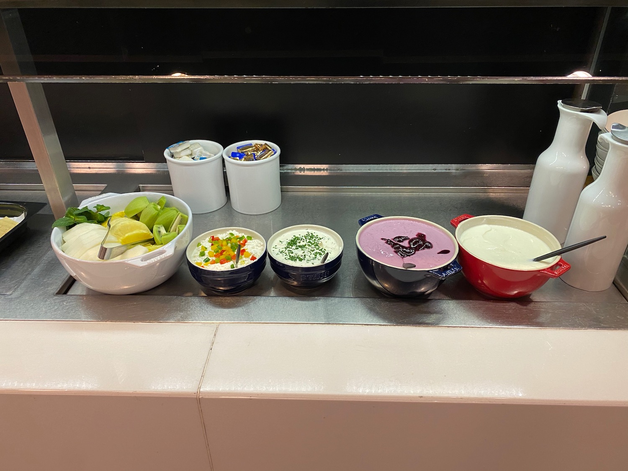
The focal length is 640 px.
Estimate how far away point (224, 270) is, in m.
1.18
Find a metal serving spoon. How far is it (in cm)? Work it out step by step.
Pixel: (567, 248)
Opposite edges: (532, 261), (605, 236)
Size in pixels = sqrt((605 - 532)^2 + (261 - 236)^2) = 77 px
Real size ≈ 13.9 cm
Distance = focal length * real size / size in pixels = 640 * 13.9 / 77 = 115.5 cm
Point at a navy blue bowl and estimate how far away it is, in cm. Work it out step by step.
Pixel: (404, 276)
Opposite edges: (358, 261), (459, 271)
Size in pixels = sqrt((459 - 358)^2 + (271 - 261)^2) = 101 px
Real size ≈ 18.5 cm
Distance = focal length * real size / size in pixels = 640 * 18.5 / 101 = 117.2 cm
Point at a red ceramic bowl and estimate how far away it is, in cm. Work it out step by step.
Pixel: (502, 274)
Opposite edges: (458, 245), (561, 274)
Size in pixels = sqrt((561 - 458)^2 + (274 - 245)^2) = 107 px
Real size ≈ 19.6 cm
Distance = focal length * real size / size in pixels = 640 * 19.6 / 107 = 117.2 cm
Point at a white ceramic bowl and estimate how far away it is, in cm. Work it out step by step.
Pixel: (133, 266)
Opposite edges: (66, 270), (191, 233)
Size in pixels = sqrt((191 - 66)^2 + (270 - 233)^2) = 130 px
Real size ≈ 23.7 cm
Distance = focal length * real size / size in pixels = 640 * 23.7 / 130 = 116.7 cm
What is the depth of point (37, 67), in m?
1.08
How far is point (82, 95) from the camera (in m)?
1.56
